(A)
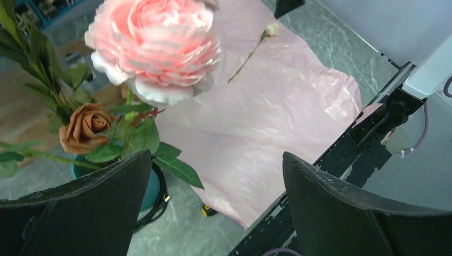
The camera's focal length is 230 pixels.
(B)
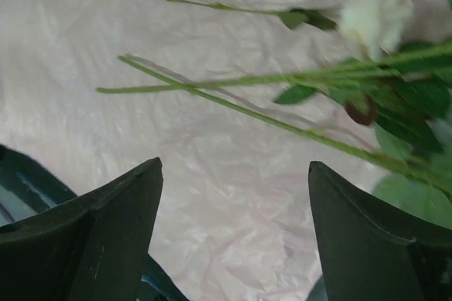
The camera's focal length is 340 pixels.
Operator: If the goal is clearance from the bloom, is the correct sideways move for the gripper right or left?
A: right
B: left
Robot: B
